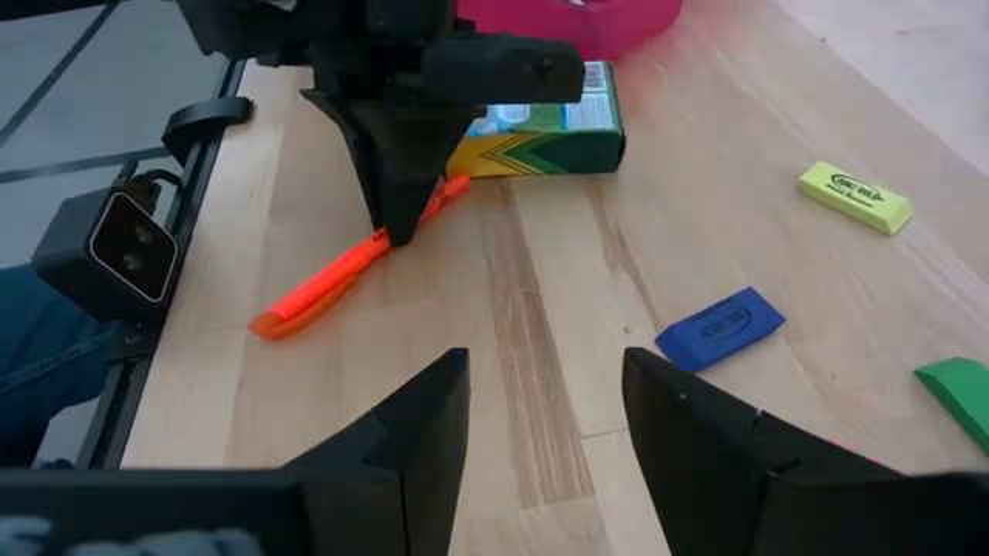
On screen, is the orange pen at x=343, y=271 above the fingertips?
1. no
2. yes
2
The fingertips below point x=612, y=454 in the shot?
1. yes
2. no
2
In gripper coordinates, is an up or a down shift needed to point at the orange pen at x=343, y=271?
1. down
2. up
1
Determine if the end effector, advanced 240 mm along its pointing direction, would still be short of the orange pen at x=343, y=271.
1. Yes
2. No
2
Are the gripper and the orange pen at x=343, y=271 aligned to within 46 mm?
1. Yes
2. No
2
